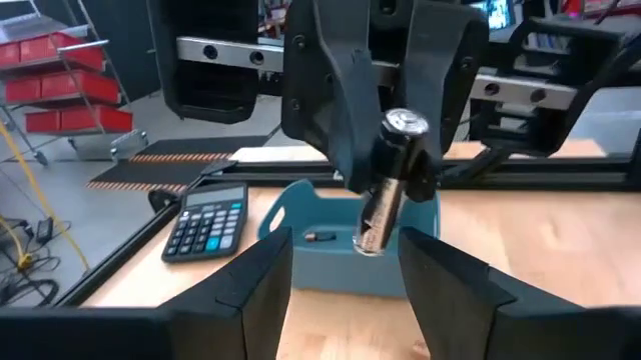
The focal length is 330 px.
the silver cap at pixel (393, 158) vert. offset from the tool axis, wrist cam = Up 3 centimetres
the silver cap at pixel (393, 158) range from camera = 8 centimetres
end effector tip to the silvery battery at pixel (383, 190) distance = 3 centimetres
